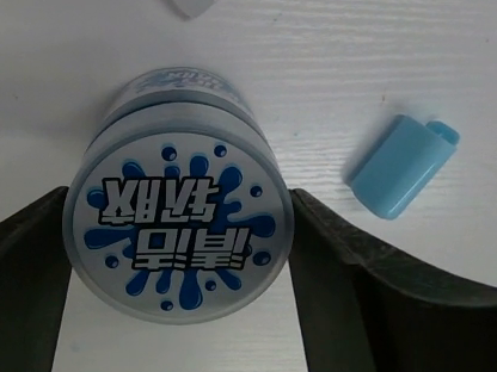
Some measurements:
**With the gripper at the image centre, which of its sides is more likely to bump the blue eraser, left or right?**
right

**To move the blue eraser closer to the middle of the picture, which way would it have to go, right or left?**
left

